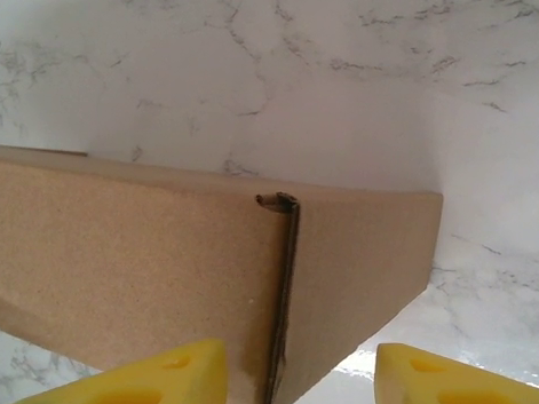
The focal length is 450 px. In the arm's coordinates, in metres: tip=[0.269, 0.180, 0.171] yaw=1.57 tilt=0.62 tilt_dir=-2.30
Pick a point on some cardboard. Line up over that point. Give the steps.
Cardboard: at (106, 262)
Going straight down, the gripper lands at: (448, 250)
Error right in the image ≈ -0.056 m
Error up in the image ≈ 0.016 m (measured parallel to the ground, though from here the point appears below the landing spot)
Image right, in the arm's axes = (cos(yaw), sin(yaw)) = (cos(1.57), sin(1.57)) = (0.001, 1.000)
Image up, in the arm's axes = (-sin(yaw), cos(yaw)) = (-1.000, 0.001)
Move = error right × image right + error up × image up = -0.056 × (0.001, 1.000) + 0.016 × (-1.000, 0.001) = (-0.016, -0.056) m
Target = tip + move = (0.269, 0.180) + (-0.016, -0.056) = (0.253, 0.124) m
Length of the move = √((-0.016)² + (-0.056)²) = 0.058 m
Lined up before moving (within 0.02 m)? 0.058 ≥ 0.02, so no
